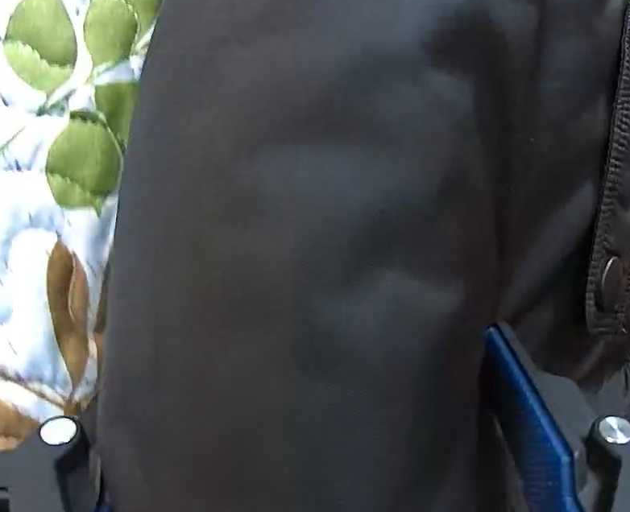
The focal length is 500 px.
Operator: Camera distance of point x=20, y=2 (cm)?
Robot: 9.7 centimetres
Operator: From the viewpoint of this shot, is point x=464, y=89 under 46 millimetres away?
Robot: no
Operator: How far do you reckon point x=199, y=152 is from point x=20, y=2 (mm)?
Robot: 79 millimetres
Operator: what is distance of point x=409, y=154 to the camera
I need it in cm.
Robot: 7.8 centimetres
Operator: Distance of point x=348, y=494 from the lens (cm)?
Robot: 7.7 centimetres
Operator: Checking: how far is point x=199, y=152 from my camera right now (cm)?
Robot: 7.2 centimetres
